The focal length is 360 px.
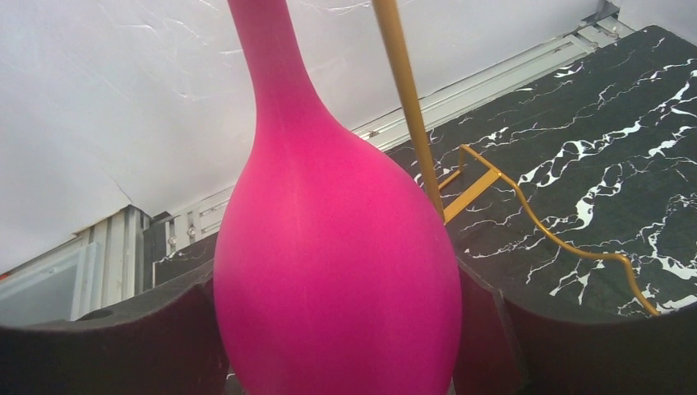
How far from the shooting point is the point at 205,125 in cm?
45.9

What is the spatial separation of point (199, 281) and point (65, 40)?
0.38 metres

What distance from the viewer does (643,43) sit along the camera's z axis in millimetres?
429

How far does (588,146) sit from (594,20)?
0.875 feet

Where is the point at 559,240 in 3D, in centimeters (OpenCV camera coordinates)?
(19.4, 3.6, 32.7)

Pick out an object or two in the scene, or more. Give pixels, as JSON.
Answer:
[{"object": "gold wire rack", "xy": [403, 99]}]

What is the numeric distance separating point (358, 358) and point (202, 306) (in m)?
0.04

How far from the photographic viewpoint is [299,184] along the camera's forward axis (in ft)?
0.25

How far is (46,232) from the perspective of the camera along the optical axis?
1.643 feet

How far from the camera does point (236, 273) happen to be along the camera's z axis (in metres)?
0.09

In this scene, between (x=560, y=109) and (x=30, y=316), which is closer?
(x=560, y=109)

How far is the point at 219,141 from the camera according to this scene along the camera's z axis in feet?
1.60

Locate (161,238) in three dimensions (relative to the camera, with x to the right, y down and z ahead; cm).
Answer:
(-26.5, 5.2, 50.0)

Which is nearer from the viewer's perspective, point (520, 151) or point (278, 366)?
point (278, 366)

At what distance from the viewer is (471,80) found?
51.5 centimetres

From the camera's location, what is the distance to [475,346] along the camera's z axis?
8.8cm

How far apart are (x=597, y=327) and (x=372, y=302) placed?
0.138 feet

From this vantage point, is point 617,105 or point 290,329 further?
point 617,105
